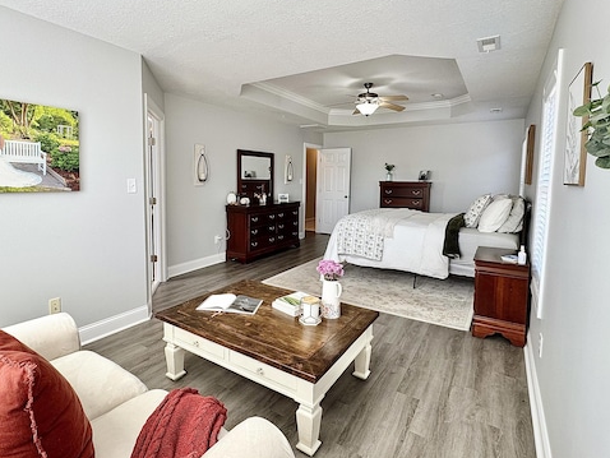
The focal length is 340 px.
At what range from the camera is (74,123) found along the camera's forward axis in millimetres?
2370

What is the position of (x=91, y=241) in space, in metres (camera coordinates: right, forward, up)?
(-1.70, 2.61, -0.09)

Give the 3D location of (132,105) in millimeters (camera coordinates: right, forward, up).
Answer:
(-1483, 2752, 1064)

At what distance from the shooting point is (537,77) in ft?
11.1

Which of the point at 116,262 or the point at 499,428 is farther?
the point at 116,262

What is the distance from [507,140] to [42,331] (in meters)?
6.75

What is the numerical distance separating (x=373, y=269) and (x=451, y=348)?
2113mm

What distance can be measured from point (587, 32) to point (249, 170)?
4629 millimetres

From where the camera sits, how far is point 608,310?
38.6 inches

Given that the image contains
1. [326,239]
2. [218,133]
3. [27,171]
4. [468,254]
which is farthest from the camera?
[326,239]

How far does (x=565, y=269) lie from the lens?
5.05ft

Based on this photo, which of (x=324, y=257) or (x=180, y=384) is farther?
(x=324, y=257)

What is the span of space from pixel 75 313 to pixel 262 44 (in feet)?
8.44

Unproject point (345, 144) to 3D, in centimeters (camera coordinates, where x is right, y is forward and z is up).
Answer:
(86, 745, 189)

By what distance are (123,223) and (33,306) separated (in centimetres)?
85

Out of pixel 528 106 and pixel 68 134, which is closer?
pixel 68 134

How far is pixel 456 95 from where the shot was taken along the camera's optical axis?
5247mm

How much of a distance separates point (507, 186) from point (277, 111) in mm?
4193

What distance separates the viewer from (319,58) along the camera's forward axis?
291 centimetres

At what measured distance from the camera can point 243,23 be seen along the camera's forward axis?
89.2 inches

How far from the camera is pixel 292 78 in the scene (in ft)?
14.2

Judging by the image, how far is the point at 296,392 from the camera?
1693 mm

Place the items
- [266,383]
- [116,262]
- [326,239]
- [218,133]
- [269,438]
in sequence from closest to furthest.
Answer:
[269,438] → [266,383] → [116,262] → [218,133] → [326,239]
